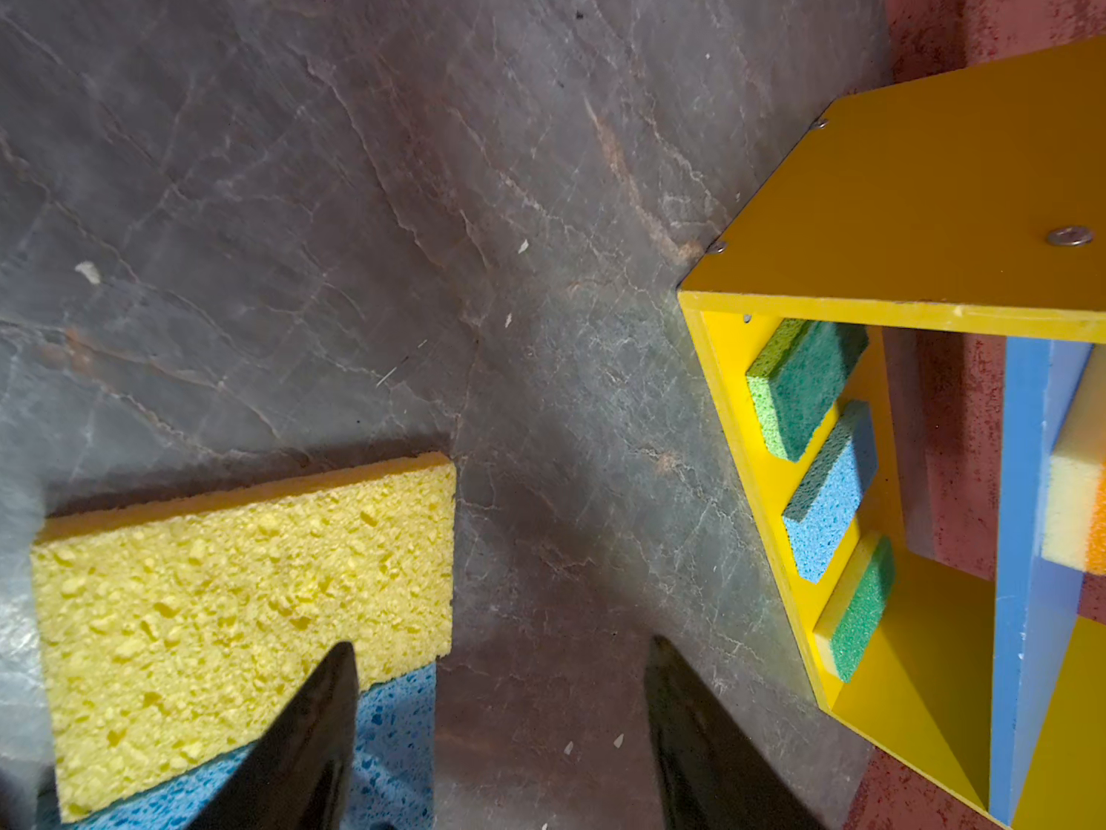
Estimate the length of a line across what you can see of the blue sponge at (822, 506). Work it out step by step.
Actual size: about 12.7 cm
Opposite edges: (794, 561), (870, 415)
Size in pixels = sqrt((870 - 794)^2 + (561 - 415)^2) = 165 px
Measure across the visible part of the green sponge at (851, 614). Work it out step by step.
Actual size: about 12.6 cm
Opposite edges: (826, 669), (887, 538)
Size in pixels = sqrt((887 - 826)^2 + (669 - 538)^2) = 145 px
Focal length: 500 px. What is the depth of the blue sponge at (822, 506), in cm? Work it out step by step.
Distance = focal length * actual size / size in pixels = 500 * 12.7 / 165 = 38.5 cm
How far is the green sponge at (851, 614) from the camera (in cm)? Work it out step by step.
Distance = focal length * actual size / size in pixels = 500 * 12.6 / 145 = 43.4 cm
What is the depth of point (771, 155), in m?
0.31
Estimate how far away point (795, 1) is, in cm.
29.5
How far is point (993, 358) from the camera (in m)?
0.50
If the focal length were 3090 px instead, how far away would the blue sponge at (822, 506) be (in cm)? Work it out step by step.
Distance = focal length * actual size / size in pixels = 3090 * 12.7 / 165 = 237.8 cm
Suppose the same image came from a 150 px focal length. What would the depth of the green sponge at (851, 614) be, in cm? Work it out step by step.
Distance = focal length * actual size / size in pixels = 150 * 12.6 / 145 = 13.0 cm
